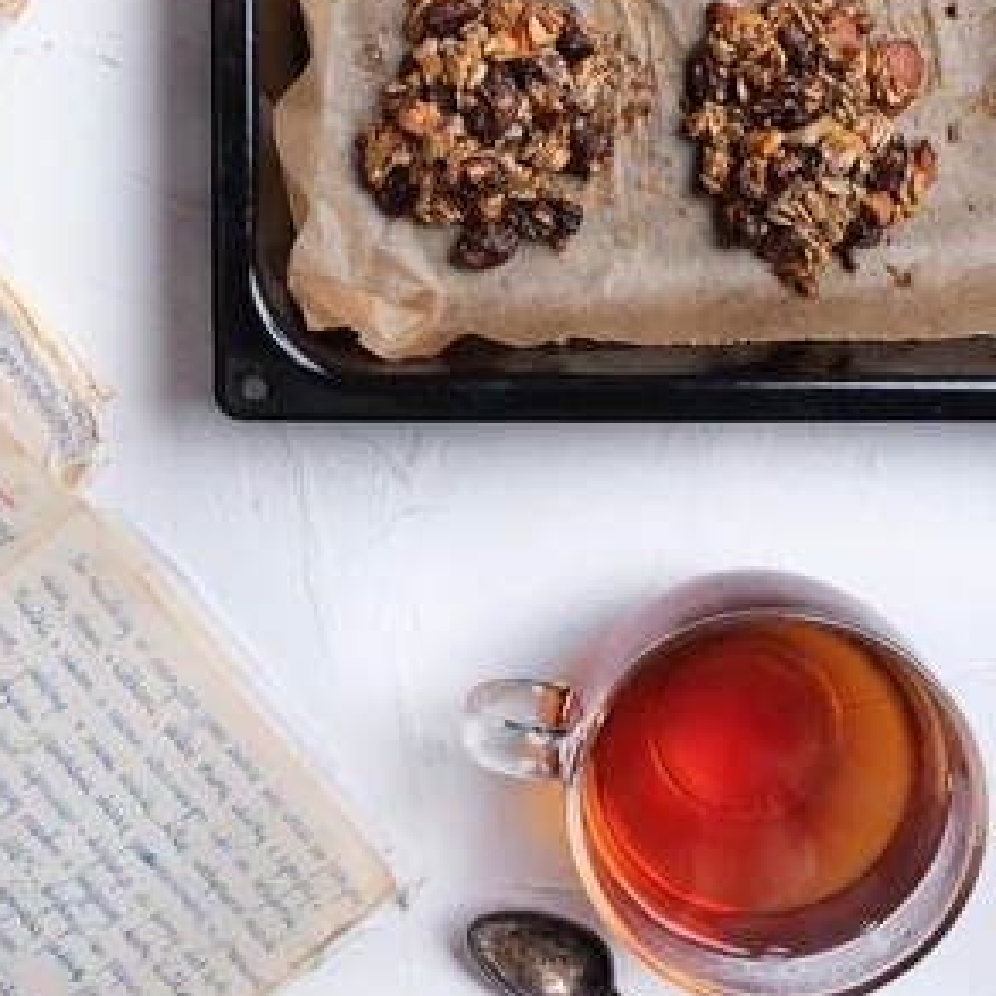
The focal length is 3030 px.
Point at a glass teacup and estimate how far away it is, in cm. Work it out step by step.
Location: (758, 789)
Opposite edges: (479, 687), (963, 898)
Apparent span = sqrt((963 - 479)^2 + (898 - 687)^2) = 528 px
True span ≈ 13.6 cm
Depth = focal length * true span / apparent span = 3030 * 13.6 / 528 = 78.0 cm
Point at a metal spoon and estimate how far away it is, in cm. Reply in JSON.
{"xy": [591, 984], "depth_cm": 82.6}
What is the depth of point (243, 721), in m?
0.846
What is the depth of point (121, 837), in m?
0.854
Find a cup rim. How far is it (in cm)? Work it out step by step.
Location: (731, 960)
Opposite edges: (619, 936), (956, 700)
Apparent span = sqrt((956 - 619)^2 + (936 - 700)^2) = 411 px
True span ≈ 10.4 cm
Depth = focal length * true span / apparent span = 3030 * 10.4 / 411 = 76.7 cm
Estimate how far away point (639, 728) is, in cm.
78.7
